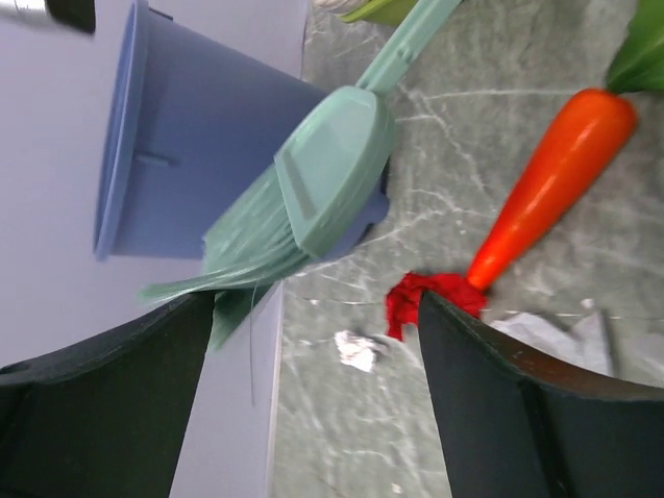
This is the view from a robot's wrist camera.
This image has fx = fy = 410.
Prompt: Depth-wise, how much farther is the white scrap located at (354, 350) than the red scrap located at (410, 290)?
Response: ~6.2 centimetres

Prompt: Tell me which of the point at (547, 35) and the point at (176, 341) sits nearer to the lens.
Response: the point at (176, 341)

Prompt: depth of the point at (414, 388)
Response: ~39.3 centimetres

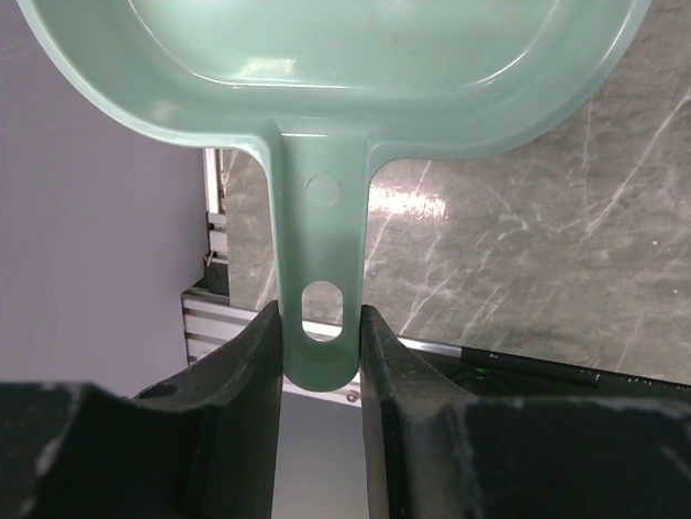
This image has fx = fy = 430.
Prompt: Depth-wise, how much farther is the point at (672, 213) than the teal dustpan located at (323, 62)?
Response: ~20.5 centimetres

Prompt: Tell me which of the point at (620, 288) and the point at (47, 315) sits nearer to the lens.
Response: the point at (47, 315)

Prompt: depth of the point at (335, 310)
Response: ~40.8 centimetres

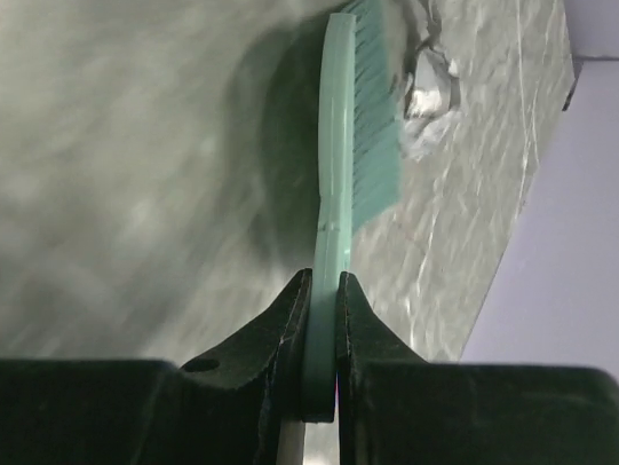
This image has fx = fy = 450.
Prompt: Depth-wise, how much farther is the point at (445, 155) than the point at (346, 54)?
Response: ~16.7 centimetres

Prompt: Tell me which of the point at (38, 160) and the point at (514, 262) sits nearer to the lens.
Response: the point at (38, 160)

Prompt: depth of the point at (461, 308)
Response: ~41.9 centimetres

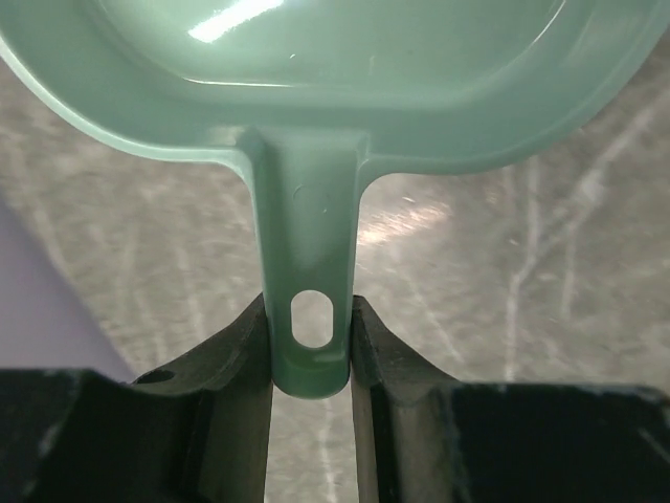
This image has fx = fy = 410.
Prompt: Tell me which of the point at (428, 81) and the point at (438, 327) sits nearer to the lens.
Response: the point at (428, 81)

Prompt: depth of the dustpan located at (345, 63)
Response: ~11.0 centimetres

